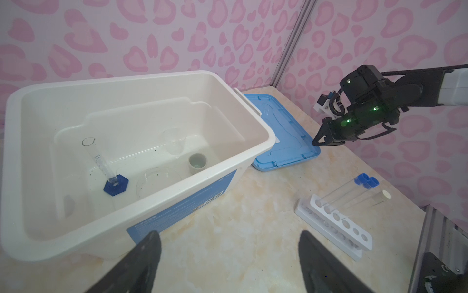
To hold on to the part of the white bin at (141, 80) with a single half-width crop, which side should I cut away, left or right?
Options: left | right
right
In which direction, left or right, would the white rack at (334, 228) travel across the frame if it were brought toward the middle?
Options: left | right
left
